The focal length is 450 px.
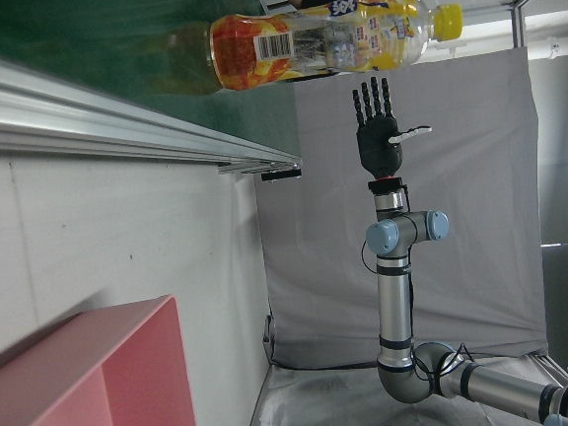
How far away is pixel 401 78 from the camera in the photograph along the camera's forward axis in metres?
1.492

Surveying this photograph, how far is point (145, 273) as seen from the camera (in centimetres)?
68.3

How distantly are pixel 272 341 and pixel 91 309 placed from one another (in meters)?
1.106

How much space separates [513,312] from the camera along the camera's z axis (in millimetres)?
1532

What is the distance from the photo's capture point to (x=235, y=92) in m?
0.489

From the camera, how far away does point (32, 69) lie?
0.520 ft

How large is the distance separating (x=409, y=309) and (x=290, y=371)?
58.3 cm

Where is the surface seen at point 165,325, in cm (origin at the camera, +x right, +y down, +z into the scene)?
(-13.6, 12.9, 52.3)

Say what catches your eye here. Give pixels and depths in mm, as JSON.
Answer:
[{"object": "bottle", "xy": [324, 44], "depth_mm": 416}]

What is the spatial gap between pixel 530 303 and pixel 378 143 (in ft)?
2.762

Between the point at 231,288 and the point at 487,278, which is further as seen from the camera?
the point at 487,278

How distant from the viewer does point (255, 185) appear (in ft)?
5.256

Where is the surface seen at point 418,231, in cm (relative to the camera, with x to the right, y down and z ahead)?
(32.5, 4.4, 109.7)

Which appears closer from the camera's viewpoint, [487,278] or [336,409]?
[336,409]

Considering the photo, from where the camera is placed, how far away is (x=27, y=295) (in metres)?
0.430

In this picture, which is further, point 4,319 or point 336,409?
point 336,409

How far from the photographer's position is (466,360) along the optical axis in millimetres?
1170

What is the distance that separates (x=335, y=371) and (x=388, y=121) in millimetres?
842
